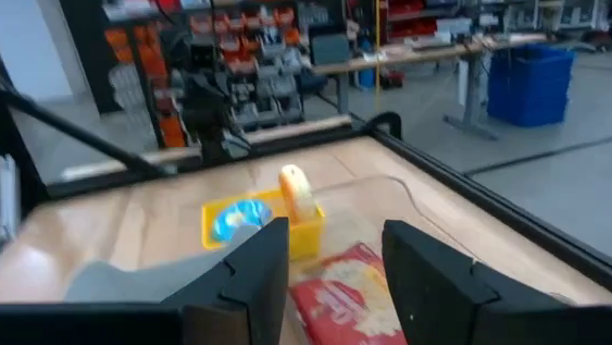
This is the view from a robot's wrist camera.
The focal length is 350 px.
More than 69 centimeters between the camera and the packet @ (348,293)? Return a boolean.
false
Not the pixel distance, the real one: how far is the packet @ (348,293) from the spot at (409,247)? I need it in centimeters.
26.7 centimeters
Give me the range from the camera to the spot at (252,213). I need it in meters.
0.446 meters
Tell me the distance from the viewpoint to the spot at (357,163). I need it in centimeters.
70.0 centimeters
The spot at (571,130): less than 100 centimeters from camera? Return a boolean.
false
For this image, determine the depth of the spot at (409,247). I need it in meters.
0.084 meters
